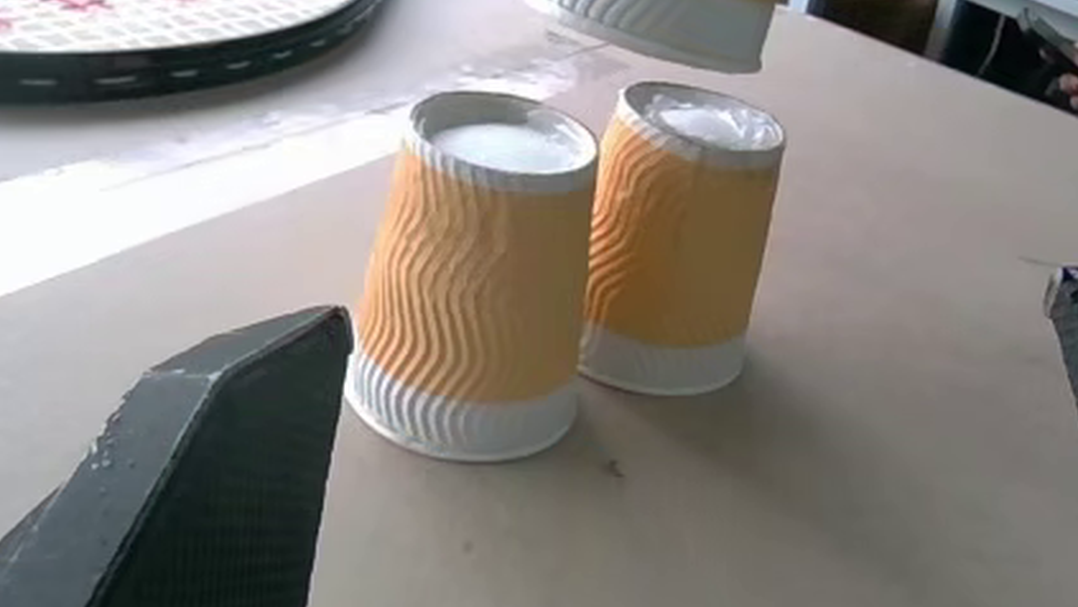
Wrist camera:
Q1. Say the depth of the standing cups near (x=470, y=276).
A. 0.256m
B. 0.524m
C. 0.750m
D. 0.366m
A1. A. 0.256m

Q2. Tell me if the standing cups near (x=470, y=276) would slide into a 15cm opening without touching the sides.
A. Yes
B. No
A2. A. Yes

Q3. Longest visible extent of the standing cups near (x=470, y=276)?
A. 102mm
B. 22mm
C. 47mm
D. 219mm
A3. A. 102mm

